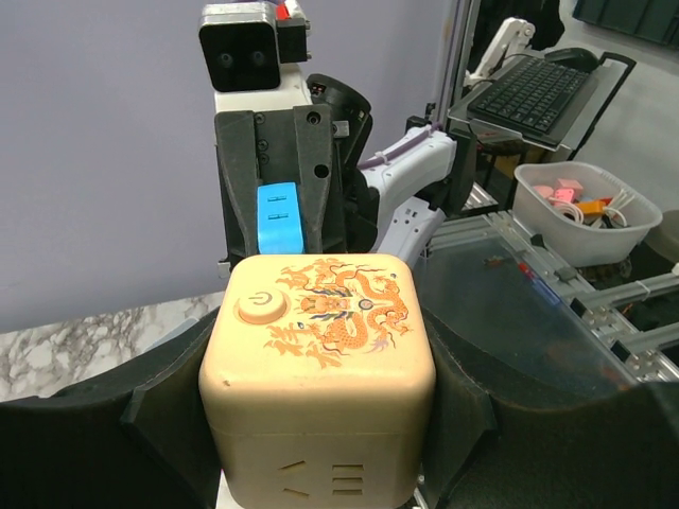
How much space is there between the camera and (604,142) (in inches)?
94.82

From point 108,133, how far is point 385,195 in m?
0.450

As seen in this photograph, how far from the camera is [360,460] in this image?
0.103 metres

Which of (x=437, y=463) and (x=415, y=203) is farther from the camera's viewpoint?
(x=415, y=203)

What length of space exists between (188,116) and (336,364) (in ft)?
2.087

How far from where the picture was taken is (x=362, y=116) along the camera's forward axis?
12.66 inches

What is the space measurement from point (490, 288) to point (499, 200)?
1.196 feet

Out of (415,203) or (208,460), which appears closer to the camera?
(208,460)

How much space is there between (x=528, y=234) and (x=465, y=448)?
3.403ft

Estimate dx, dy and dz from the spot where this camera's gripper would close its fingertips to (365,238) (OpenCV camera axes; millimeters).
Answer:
(27, -38, 226)

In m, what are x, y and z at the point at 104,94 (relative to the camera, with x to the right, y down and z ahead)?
(-0.335, -0.231, 0.578)

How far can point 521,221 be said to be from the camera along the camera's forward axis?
3.779 ft

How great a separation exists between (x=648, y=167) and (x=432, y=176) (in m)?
2.297

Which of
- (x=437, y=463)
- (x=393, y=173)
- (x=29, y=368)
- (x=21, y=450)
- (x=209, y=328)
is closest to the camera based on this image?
(x=21, y=450)

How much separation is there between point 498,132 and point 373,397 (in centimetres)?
62.7

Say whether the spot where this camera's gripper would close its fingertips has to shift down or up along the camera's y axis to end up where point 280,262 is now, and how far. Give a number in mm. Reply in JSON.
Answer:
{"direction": "up", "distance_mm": 18}

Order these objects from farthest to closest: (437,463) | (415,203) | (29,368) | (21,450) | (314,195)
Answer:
(29,368) > (415,203) > (314,195) > (437,463) > (21,450)

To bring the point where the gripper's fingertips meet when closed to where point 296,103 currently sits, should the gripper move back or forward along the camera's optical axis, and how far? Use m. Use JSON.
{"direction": "forward", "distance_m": 0.100}

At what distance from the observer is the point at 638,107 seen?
217.5cm

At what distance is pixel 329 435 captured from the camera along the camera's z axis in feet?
0.320

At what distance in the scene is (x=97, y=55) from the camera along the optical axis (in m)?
0.544

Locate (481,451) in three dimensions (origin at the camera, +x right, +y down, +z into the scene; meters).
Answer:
(0.022, 0.030, 0.065)

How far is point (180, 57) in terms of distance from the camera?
0.576 metres

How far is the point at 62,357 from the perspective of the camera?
27.81 inches

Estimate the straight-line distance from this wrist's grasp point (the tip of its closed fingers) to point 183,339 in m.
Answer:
0.056

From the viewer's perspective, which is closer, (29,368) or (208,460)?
(208,460)

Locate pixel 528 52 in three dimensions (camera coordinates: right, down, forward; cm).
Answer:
(39.0, -43.5, 86.5)
